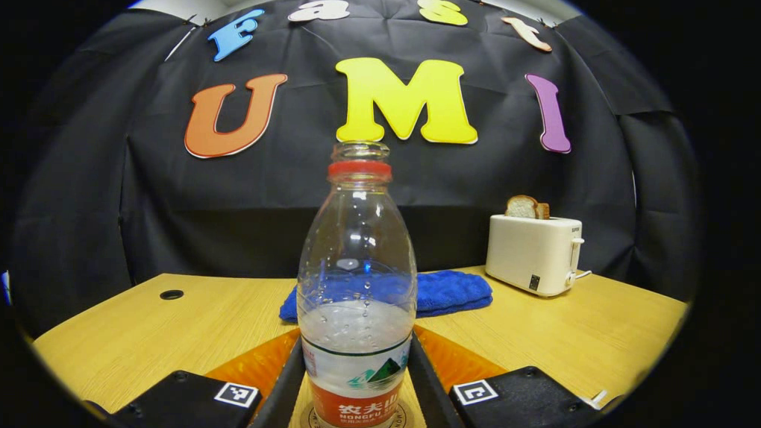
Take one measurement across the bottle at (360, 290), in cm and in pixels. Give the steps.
Physical size ≈ 5.3 cm
Endpoints: (297, 290), (415, 290)
Size in pixels = 415 − 297 = 118 px
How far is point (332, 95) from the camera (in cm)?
46.1
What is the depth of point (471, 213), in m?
0.492
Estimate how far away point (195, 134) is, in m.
0.464
